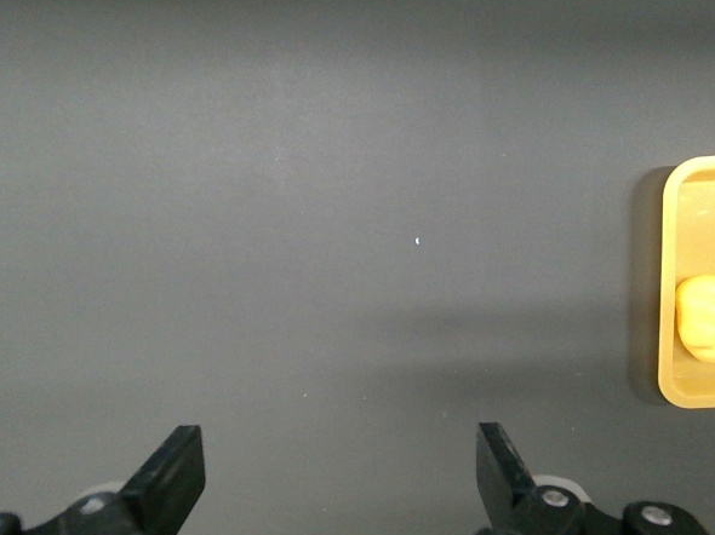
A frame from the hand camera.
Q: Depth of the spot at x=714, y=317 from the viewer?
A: It's roughly 46.0 centimeters from the lens.
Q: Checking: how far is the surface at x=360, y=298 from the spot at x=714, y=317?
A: About 36.3 centimeters apart.
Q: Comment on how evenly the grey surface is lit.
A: The lighting is uneven, with the top edge darker and soft shadows falling across the surface.
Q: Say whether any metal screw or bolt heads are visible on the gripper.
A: Yes, round metal screw heads can be seen on the black gripper parts.
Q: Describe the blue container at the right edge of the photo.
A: The container at the right edge is yellow, not blue, and has rounded corners.
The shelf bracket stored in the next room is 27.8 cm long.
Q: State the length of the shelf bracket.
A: 27.8 cm
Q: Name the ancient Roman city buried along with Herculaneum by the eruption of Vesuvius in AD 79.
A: Pompeii
